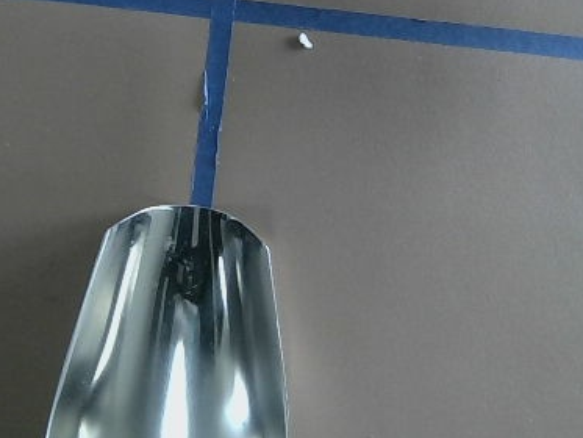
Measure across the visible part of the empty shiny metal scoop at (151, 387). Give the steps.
Actual size ≈ 9.6 cm
Edge pixels: (58, 387), (285, 387)
Size in pixels = 285 - 58 = 227 px
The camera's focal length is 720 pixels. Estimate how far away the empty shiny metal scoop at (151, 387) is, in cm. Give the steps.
Distance from the camera = focal length × actual size / size in pixels = 720 × 9.6 / 227 = 30.4 cm
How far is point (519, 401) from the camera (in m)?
0.330
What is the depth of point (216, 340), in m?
0.314
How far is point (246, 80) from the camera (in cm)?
32.5
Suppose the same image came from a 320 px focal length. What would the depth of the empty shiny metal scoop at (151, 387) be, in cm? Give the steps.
Distance from the camera = focal length × actual size / size in pixels = 320 × 9.6 / 227 = 13.5 cm
